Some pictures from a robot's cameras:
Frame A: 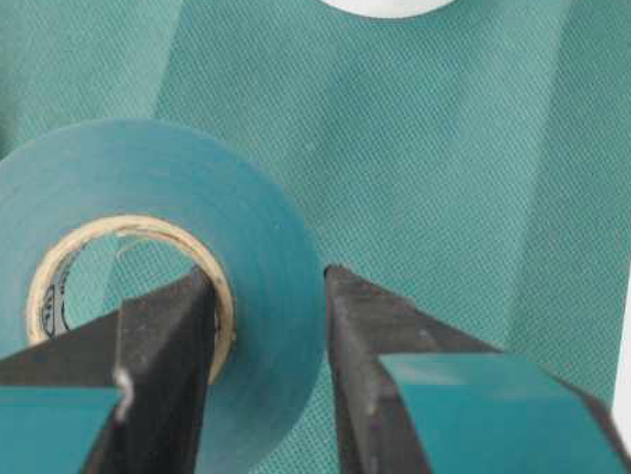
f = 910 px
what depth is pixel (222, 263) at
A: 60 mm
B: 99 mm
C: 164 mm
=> C
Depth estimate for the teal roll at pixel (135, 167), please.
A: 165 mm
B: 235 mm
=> A
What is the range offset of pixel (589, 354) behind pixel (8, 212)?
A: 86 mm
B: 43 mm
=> A
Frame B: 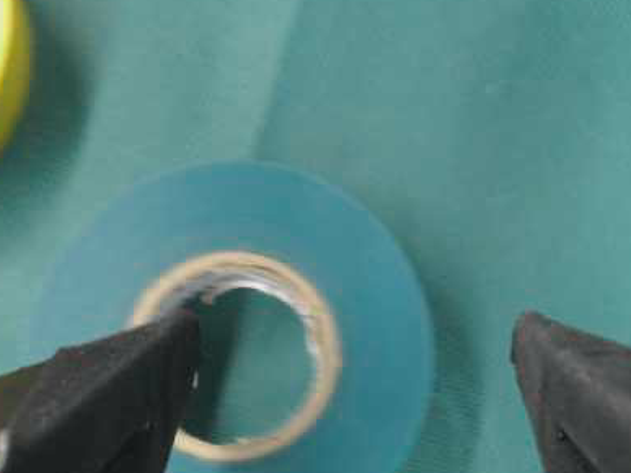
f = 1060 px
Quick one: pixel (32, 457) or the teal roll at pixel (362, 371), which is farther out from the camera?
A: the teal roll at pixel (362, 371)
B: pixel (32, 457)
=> A
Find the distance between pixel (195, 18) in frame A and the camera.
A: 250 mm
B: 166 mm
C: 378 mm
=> A
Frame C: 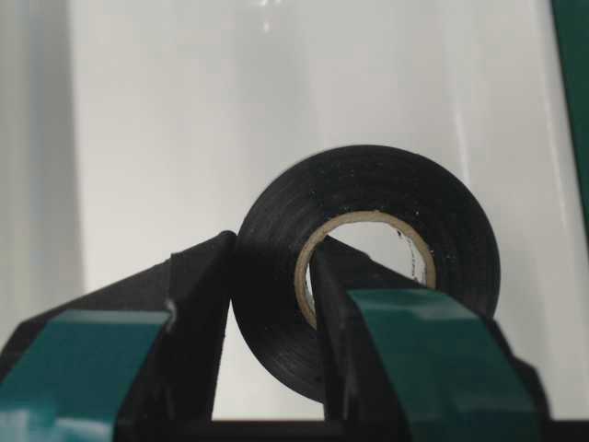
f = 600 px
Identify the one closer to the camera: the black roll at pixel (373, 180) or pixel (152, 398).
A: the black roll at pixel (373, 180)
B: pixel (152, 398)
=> B
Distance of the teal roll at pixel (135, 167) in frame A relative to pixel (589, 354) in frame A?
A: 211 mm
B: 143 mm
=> B
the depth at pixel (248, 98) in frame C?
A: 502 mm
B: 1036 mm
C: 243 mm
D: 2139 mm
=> C
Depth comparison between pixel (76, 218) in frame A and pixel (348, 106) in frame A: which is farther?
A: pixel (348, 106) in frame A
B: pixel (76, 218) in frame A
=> A
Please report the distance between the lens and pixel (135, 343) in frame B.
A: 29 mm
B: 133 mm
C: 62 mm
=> B
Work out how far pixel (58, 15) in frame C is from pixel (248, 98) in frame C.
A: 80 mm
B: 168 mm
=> A
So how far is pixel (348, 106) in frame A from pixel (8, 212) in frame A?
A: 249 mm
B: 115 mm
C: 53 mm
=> B
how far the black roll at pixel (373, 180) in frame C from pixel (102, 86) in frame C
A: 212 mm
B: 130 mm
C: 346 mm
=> B
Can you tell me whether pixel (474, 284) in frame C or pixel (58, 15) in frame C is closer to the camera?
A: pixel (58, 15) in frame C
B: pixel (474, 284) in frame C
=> B
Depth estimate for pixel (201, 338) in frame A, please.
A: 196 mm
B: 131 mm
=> B
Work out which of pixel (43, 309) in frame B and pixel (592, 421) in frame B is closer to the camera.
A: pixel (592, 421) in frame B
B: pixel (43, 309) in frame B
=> A
